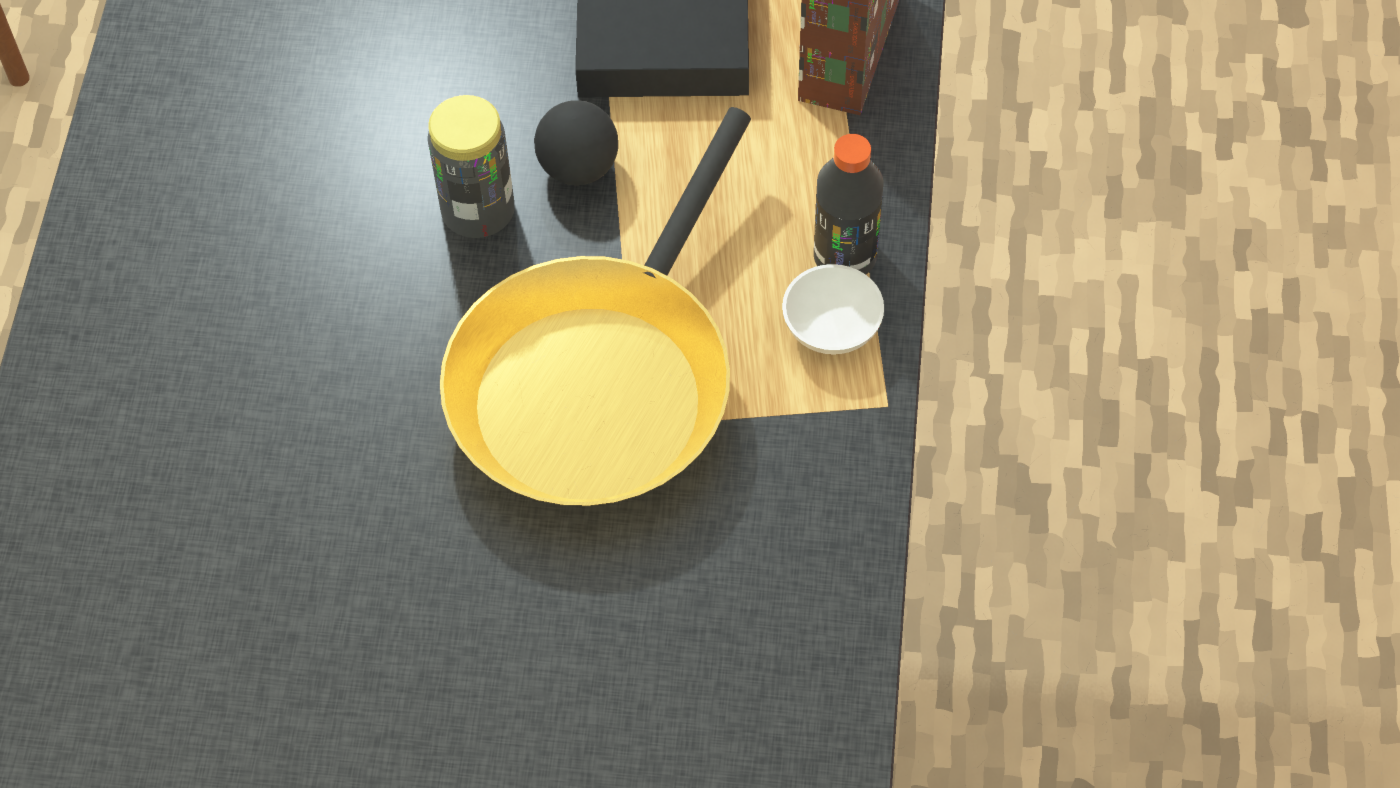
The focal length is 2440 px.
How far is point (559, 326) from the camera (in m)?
2.09
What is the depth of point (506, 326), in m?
2.08
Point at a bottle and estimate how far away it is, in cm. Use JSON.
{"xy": [848, 207], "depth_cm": 202.0}
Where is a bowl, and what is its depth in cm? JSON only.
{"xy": [833, 309], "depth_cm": 209.5}
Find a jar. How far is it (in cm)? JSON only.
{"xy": [471, 166], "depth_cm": 204.6}
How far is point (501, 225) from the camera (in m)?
2.13
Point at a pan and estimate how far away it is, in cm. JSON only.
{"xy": [593, 366], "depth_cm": 206.9}
